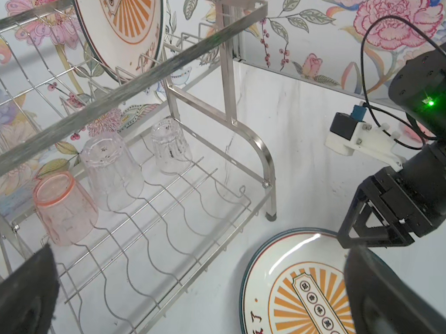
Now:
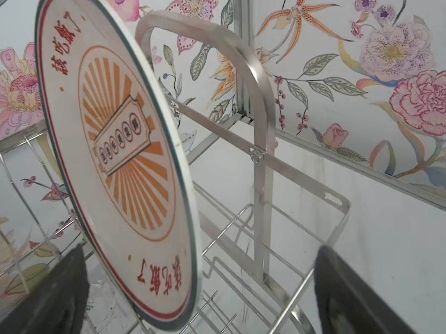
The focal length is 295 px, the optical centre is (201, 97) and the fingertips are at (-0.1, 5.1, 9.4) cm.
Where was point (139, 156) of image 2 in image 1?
out of view
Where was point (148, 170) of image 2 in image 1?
out of view
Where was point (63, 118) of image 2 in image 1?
out of view
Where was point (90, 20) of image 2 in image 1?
out of view
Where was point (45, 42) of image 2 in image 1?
out of view
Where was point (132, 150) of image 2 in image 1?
out of view
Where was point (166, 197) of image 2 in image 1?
[149, 6]
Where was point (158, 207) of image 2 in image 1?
[143, 15]
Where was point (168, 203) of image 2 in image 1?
[150, 10]
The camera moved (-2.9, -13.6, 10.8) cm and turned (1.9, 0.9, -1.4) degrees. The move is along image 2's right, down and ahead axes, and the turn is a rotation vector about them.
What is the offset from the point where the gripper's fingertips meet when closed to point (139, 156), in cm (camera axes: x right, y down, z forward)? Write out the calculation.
In image 1: out of view, so can't triangulate
Estimated depth: about 17.6 cm
Right of the camera: about -3.7 cm
Down from the camera: about 3.3 cm
Offset = (right, down, depth) - fingertips = (-3.7, 3.3, 17.6) - (-0.1, 5.1, 9.4) = (-3.6, -1.8, 8.2) cm
Between the fingers? no
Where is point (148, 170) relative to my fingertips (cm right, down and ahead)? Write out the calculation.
In image 1: out of view, so can't triangulate
Estimated depth: about 17.3 cm
Right of the camera: about -3.1 cm
Down from the camera: about 4.0 cm
Offset = (right, down, depth) - fingertips = (-3.1, 4.0, 17.3) - (-0.1, 5.1, 9.4) = (-3.0, -1.1, 7.9) cm
Between the fingers? no
